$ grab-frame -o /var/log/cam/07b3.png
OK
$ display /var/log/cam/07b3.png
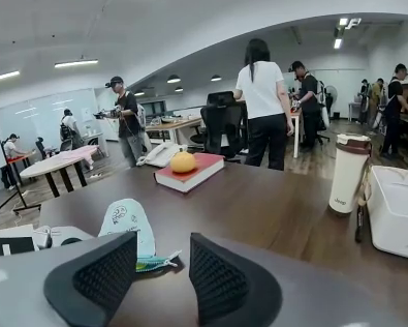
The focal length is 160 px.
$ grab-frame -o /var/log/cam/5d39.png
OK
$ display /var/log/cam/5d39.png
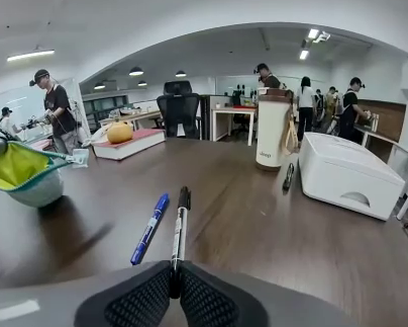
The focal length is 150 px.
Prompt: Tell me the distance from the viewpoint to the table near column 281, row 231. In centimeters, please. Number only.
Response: 20

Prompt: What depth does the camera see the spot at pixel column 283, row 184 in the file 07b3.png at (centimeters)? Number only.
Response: 52

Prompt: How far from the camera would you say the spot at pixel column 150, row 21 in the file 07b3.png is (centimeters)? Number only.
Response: 282

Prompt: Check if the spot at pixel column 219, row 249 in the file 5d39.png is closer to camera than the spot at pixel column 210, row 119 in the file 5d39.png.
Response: Yes

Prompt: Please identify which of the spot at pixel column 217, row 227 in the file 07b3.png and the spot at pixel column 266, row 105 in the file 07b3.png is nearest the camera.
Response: spot at pixel column 217, row 227 in the file 07b3.png

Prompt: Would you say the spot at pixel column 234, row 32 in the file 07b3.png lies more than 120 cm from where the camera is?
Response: Yes

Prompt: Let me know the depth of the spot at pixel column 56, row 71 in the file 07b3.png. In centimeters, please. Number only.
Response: 275

